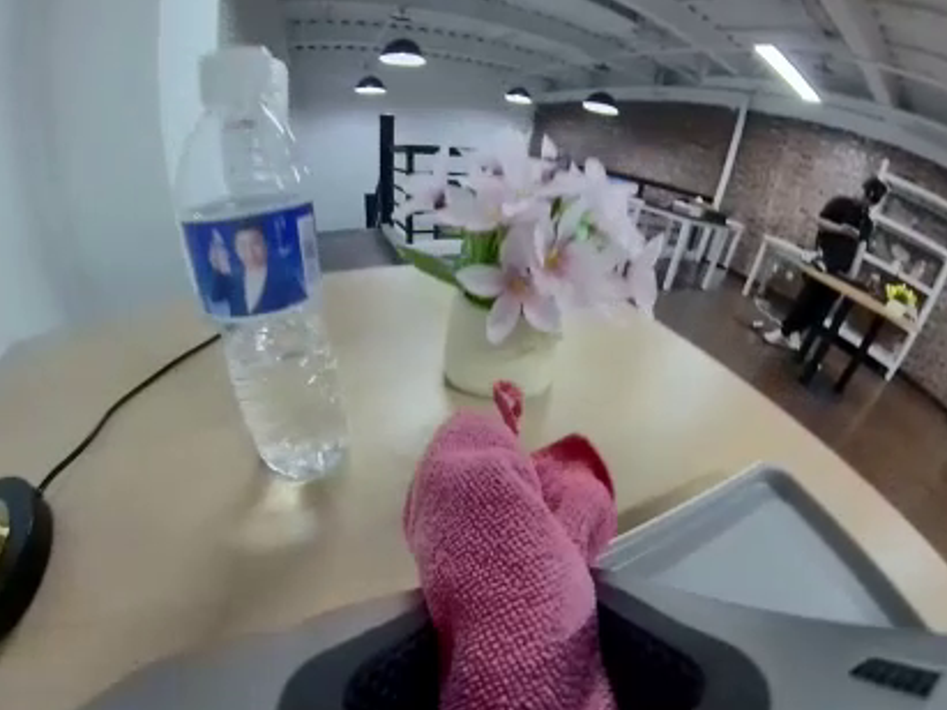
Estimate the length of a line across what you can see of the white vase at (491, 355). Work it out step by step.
True span ≈ 9.4 cm
Edges: (446, 337), (549, 378)
Apparent span = sqrt((549 - 446)^2 + (378 - 337)^2) = 111 px
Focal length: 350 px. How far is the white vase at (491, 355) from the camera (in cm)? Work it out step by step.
Distance = focal length * true span / apparent span = 350 * 9.4 / 111 = 29.6 cm
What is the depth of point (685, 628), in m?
0.063
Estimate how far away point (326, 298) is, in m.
0.422
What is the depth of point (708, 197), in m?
4.129
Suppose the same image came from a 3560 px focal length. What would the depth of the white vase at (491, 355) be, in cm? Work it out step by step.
Distance = focal length * true span / apparent span = 3560 * 9.4 / 111 = 301.5 cm
